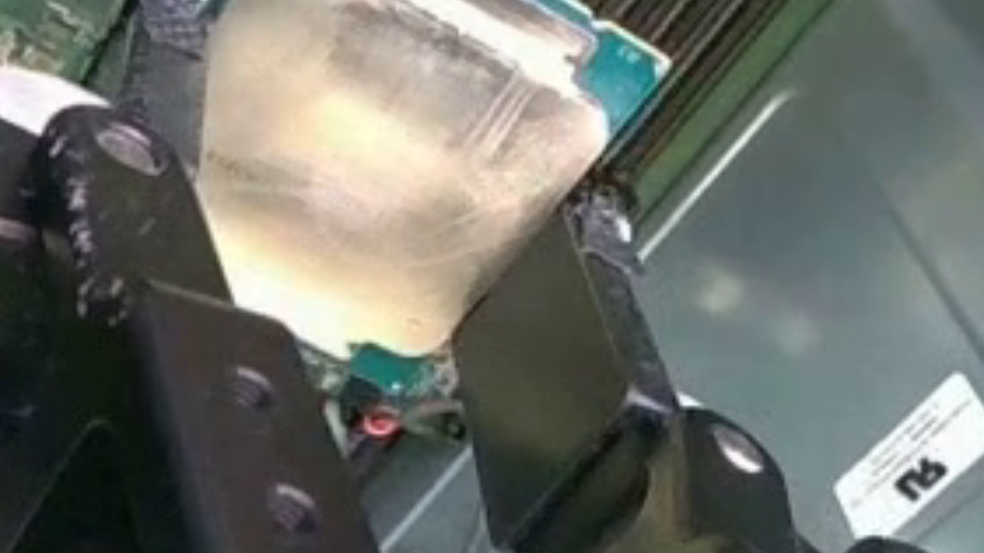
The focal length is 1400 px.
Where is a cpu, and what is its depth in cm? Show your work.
Position in the image: (400, 127)
Edges: (210, 31), (534, 226)
Apparent size = √((534 - 210)² + (226 - 31)²) = 378 px
Actual size ≈ 4.1 cm
Depth = focal length · actual size / apparent size = 1400 · 4.1 / 378 = 15.2 cm
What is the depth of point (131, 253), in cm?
10.0
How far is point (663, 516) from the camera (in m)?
0.113
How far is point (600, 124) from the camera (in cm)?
14.4
